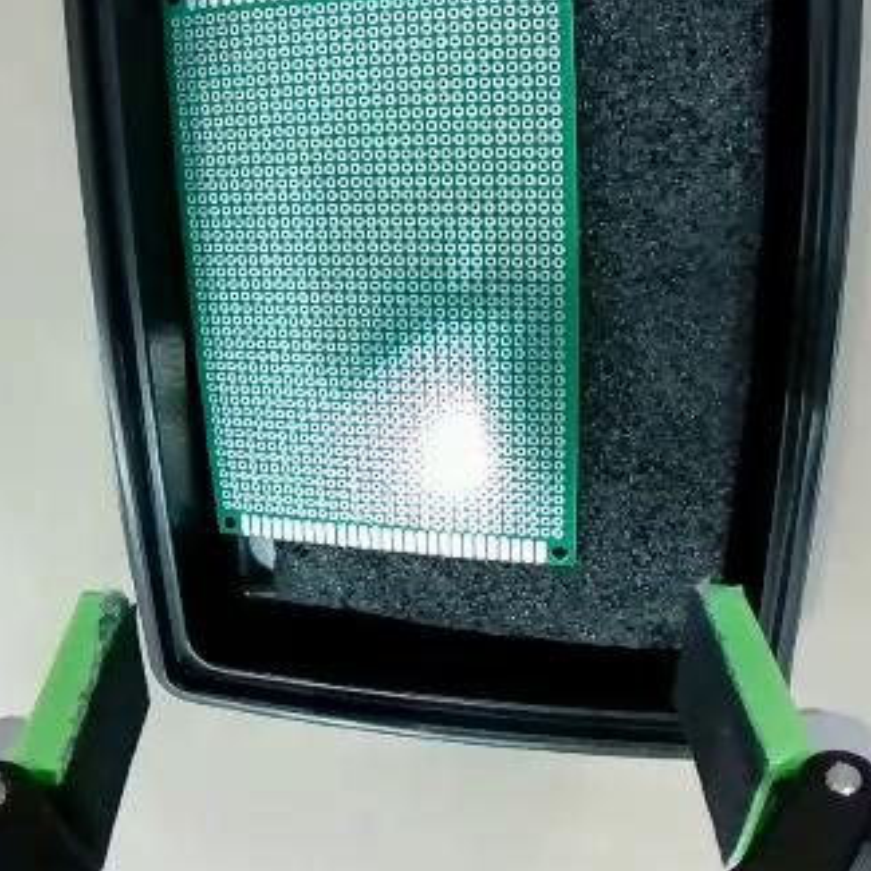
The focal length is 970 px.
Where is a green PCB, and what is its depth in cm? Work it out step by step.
Location: (379, 250)
Edges: (189, 277), (577, 256)
Apparent size = √((577 - 189)² + (277 - 256)²) = 389 px
True size ≈ 7.8 cm
Distance from the camera = focal length × true size / apparent size = 970 × 7.8 / 389 = 19.4 cm
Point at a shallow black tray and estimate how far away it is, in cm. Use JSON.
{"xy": [821, 213], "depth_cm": 14.7}
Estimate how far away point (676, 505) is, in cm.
18.6
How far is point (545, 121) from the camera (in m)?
0.17
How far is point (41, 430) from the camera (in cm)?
23.3
